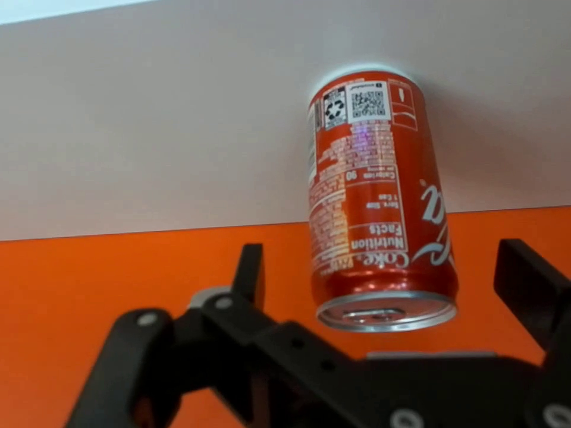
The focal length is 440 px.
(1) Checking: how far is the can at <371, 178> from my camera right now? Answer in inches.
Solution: 7 in, roughly.
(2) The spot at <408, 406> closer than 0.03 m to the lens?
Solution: nope
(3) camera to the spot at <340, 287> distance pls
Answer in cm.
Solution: The camera is 16 cm from the spot at <340, 287>.
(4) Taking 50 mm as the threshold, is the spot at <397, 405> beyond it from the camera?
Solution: yep
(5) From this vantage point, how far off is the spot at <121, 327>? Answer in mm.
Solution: That's 107 mm.
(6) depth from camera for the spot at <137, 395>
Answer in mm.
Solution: It's 86 mm away.
